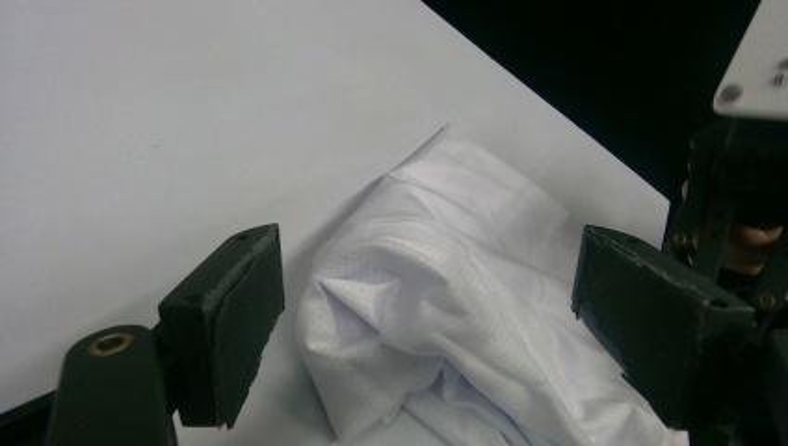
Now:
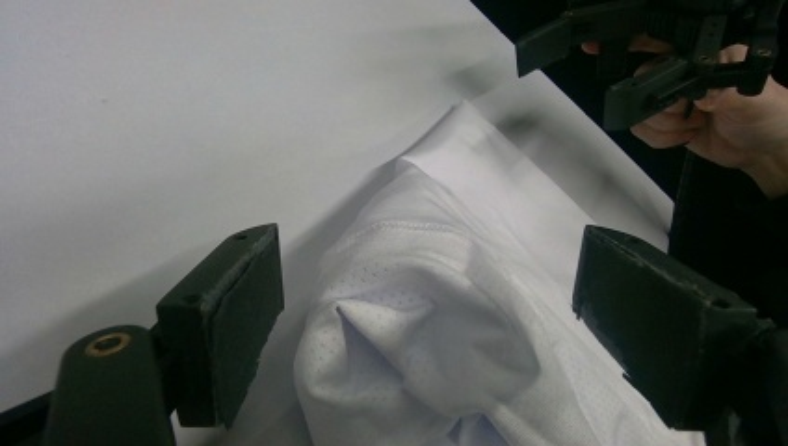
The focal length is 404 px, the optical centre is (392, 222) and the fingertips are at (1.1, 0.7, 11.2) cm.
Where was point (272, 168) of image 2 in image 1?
[279, 189]
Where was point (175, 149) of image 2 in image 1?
[206, 179]
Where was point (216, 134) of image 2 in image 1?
[236, 165]
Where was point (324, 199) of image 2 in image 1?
[322, 212]
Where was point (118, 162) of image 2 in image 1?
[164, 192]
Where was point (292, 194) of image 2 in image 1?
[296, 208]
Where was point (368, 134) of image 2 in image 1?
[363, 156]
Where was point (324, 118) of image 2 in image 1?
[324, 145]
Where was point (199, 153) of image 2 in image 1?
[223, 181]
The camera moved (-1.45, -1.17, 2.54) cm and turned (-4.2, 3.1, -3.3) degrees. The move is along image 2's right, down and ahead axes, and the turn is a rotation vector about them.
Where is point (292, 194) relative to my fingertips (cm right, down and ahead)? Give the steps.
Same point in image 1: (296, 208)
Lens distortion: small
Corrected for the turn = (296, 208) rotated by (4.2, -3.1, 3.3) degrees = (274, 172)
Parallax in y = 172 - 194 = -22 px
Pixels from centre = 172 - 222 = -50 px
Depth = (focal length × move down - pixels from centre × move ahead) / parallax = (404 × (-1.17) - (-50) × 2.54) / (-22) = (-472.68 - (-127)) / (-22) = -345.68 / (-22) = 15.7 cm
Right of the camera = (x - centre x) × depth / focal length = (292 - 392) × 15.7 / 404 = -3.9 cm
Down from the camera = (y - centre y) × depth / focal length = (194 - 222) × 15.7 / 404 = -1.1 cm
Offset = (right, down, depth) - fingertips = (-3.9, -1.1, 15.7) - (1.1, 0.7, 11.2) = (-5.0, -1.8, 4.5) cm
Between the fingers? no
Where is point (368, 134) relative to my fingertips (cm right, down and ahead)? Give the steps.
Same point in image 1: (363, 156)
Lens distortion: small
Corrected for the turn = (363, 156) rotated by (4.2, -3.1, 3.3) degrees = (345, 123)
Parallax in x = 345 - 368 = -23 px
Pixels from centre = 345 - 392 = -47 px
Depth = (focal length × move right - pixels from centre × move ahead) / parallax = (404 × (-1.45) - (-47) × 2.54) / (-23) = (-585.8 - (-119.38)) / (-23) = -466.42 / (-23) = 20.3 cm
Right of the camera = (x - centre x) × depth / focal length = (368 - 392) × 20.3 / 404 = -1.2 cm
Down from the camera = (y - centre y) × depth / focal length = (134 - 222) × 20.3 / 404 = -4.4 cm
Offset = (right, down, depth) - fingertips = (-1.2, -4.4, 20.3) - (1.1, 0.7, 11.2) = (-2.3, -5.1, 9.1) cm
Between the fingers? no
